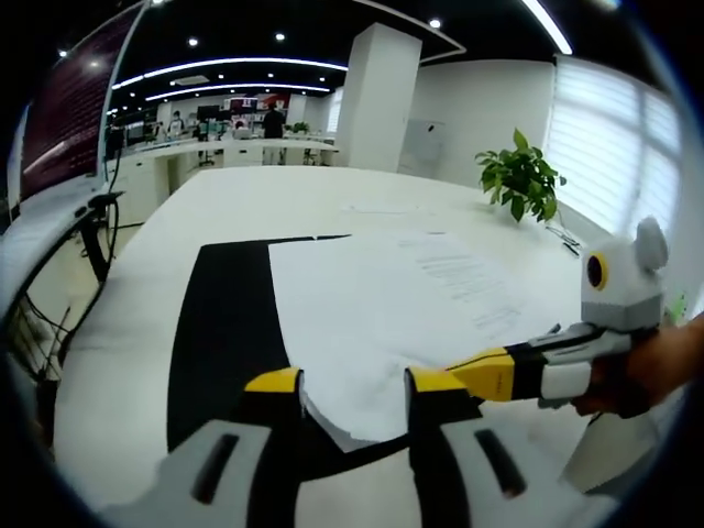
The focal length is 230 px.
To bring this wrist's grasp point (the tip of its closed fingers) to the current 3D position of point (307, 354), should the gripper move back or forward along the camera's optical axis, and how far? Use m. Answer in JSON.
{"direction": "forward", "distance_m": 0.067}

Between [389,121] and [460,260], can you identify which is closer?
[460,260]

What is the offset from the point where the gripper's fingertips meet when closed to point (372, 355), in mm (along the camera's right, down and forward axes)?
(12, 21, 74)

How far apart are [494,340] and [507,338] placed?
0.072 feet

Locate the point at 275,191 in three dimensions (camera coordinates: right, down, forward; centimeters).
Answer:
(-20.9, -18.9, 56.5)

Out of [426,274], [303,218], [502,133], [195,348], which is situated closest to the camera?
[195,348]

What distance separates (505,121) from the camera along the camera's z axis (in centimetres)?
192.7

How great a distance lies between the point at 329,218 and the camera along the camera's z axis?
45.0 cm

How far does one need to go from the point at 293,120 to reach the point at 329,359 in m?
7.530

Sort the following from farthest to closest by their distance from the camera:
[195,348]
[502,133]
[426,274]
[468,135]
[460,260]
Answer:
[468,135] → [502,133] → [460,260] → [426,274] → [195,348]

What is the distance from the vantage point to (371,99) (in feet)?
7.421

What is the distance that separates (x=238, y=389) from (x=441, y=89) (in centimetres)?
403.3

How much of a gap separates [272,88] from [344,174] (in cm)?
676.1

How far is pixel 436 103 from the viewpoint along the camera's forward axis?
110.90 inches

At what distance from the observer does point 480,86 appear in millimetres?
2077

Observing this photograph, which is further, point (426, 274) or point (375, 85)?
point (375, 85)

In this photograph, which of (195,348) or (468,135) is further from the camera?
(468,135)

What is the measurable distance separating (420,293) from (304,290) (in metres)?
0.138

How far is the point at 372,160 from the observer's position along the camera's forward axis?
2.743m

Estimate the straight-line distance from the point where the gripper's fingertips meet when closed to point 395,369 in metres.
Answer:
0.077

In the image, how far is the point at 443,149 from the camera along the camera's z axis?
2.872 metres

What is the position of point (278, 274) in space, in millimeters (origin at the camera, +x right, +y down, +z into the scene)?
(-93, 13, 271)

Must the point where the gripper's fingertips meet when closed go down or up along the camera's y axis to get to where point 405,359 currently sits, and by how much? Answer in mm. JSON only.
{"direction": "down", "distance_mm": 26}

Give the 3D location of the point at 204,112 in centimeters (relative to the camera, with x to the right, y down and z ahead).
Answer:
(-337.6, -337.9, 351.9)

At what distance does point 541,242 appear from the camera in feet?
2.120

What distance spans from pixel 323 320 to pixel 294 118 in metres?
7.509

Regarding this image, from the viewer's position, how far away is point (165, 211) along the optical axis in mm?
389
